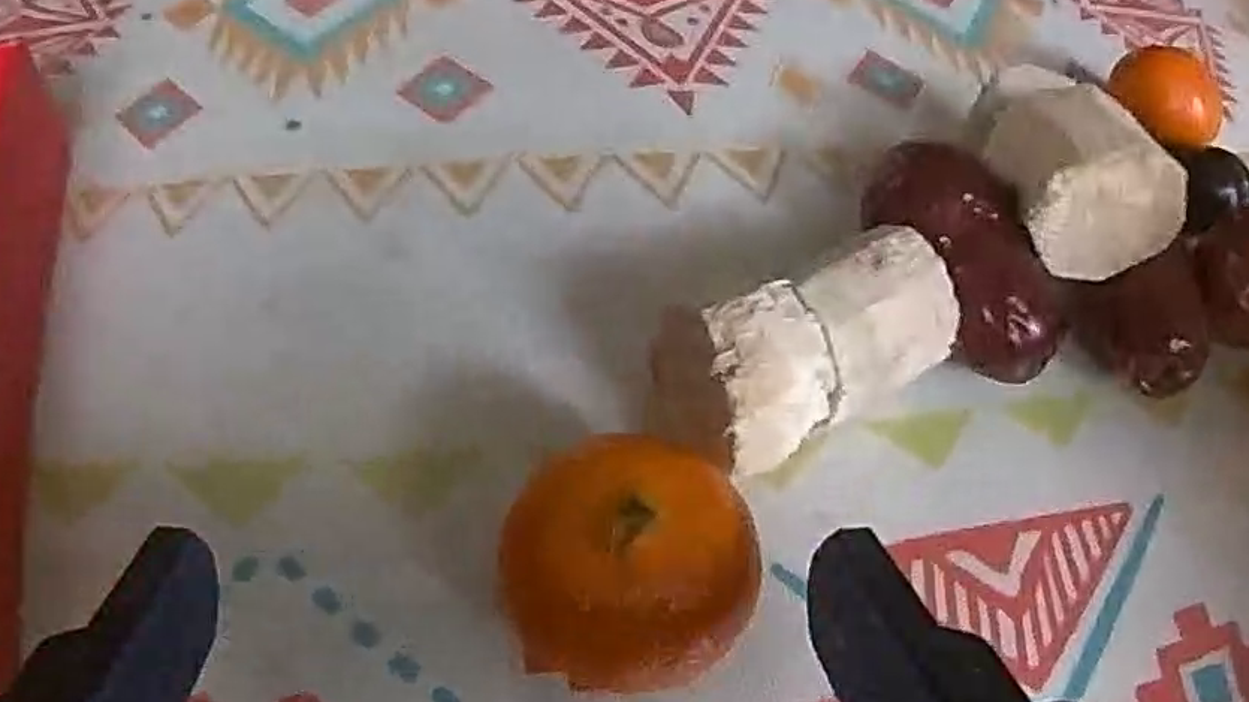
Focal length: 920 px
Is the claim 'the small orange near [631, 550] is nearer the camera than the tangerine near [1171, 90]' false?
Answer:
No.
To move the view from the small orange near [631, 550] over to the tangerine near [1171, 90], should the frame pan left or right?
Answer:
Right.
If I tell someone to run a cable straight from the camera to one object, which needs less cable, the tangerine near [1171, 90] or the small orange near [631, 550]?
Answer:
The small orange.
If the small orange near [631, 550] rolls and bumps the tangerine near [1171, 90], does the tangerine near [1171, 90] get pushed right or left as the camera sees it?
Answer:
Right.
